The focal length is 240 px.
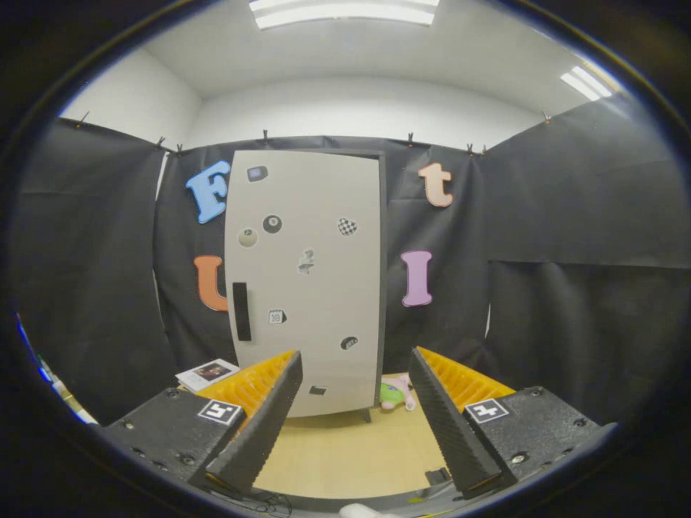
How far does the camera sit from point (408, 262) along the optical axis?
3.801 feet

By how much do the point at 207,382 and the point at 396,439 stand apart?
702 mm

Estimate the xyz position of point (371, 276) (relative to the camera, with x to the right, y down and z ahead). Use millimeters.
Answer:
(65, 50, 578)

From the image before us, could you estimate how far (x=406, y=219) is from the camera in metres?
1.18

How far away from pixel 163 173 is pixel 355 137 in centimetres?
119.8

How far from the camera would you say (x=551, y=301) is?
0.70 meters

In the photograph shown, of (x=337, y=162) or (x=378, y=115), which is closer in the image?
(x=337, y=162)

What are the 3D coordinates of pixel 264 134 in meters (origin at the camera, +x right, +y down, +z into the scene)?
(-0.473, -0.836, 1.142)

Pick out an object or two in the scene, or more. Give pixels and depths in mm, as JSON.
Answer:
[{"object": "closed shoe cabinet door", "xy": [306, 280], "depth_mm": 542}]

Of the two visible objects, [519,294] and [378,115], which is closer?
[519,294]

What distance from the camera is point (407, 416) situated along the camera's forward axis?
65.2 cm

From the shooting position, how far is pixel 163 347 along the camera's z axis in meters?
0.90

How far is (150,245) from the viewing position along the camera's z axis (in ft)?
3.11

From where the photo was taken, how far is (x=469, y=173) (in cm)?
122.1

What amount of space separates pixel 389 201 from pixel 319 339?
0.91m

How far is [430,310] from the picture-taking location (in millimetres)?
1181

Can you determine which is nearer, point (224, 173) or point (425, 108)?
point (224, 173)

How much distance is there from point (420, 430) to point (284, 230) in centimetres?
82.3
